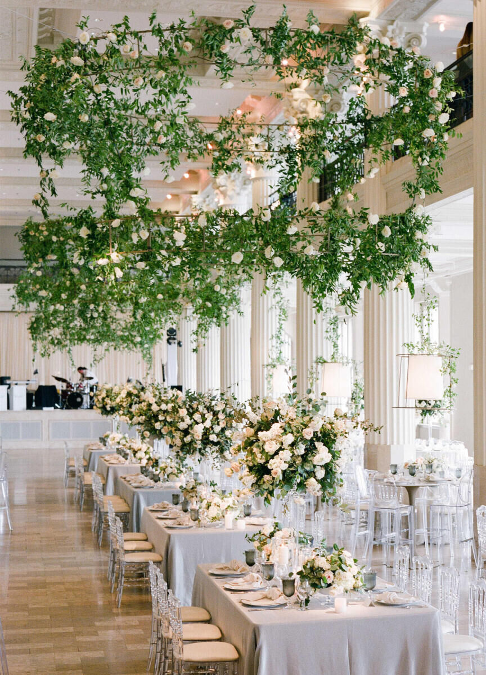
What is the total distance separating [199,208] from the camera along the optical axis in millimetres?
6910

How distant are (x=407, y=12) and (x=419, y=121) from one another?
4510mm

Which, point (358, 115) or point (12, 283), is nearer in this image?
point (358, 115)

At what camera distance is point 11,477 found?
16547 mm

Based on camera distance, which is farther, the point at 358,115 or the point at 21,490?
the point at 21,490

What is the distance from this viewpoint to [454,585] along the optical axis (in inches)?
192

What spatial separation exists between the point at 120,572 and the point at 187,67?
479cm

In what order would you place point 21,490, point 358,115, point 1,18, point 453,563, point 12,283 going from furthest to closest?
point 12,283 → point 21,490 → point 1,18 → point 453,563 → point 358,115

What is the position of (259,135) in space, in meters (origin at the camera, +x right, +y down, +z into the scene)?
(0.14, -1.81, 7.44)

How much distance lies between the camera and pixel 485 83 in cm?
743

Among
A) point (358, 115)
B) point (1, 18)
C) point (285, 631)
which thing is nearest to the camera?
point (285, 631)

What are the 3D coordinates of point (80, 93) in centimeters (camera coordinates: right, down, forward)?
(-107, -161, 548)

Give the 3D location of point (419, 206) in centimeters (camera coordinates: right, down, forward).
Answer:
(133, -99, 628)

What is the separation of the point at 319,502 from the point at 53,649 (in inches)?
242

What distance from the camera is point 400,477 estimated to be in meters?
9.51

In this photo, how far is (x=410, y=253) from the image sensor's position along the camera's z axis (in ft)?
20.2

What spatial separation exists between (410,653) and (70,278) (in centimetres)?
789

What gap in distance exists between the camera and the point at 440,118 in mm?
5984

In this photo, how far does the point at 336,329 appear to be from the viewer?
12.9 metres

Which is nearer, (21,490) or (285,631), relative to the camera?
(285,631)

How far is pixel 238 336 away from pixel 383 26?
9.17 metres

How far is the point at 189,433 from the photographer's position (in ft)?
28.1

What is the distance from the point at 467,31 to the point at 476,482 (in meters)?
5.32
